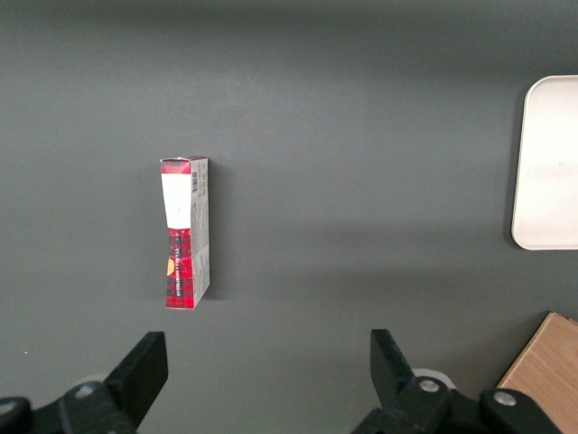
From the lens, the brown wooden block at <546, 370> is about 544 mm away.
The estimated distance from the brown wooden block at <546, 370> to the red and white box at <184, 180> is 612 mm.
